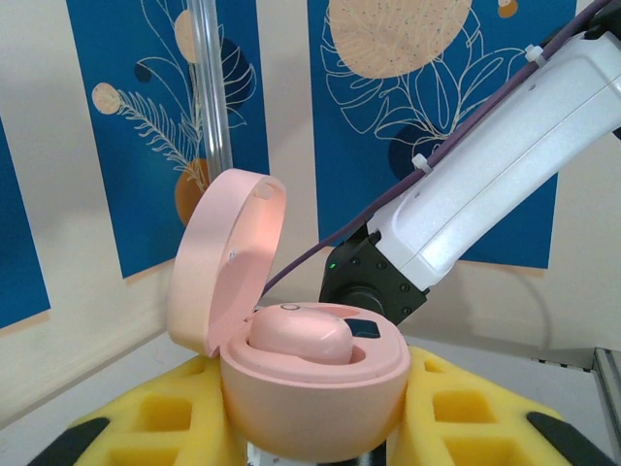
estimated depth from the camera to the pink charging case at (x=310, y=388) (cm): 6.1
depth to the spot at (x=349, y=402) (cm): 6.3
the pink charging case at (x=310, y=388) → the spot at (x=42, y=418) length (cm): 64.1
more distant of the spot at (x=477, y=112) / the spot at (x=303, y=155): spot at (x=303, y=155)
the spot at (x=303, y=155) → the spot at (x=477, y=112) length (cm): 54.3
